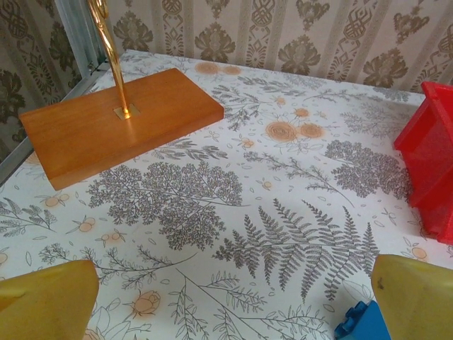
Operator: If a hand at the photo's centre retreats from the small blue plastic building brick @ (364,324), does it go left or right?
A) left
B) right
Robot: A) left
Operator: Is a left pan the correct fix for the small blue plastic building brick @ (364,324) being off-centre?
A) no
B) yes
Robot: A) no
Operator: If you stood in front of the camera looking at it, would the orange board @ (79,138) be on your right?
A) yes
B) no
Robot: A) yes
